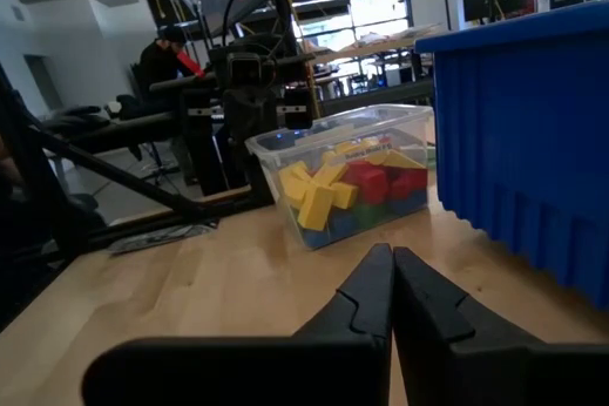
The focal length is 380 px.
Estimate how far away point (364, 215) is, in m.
0.568
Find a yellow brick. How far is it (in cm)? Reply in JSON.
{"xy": [396, 160], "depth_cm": 57.0}
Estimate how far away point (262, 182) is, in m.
0.757
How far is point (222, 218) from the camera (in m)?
0.754
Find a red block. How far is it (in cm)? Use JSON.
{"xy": [372, 177], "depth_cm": 56.0}
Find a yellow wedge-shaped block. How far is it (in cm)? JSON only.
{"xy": [329, 175], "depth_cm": 53.4}
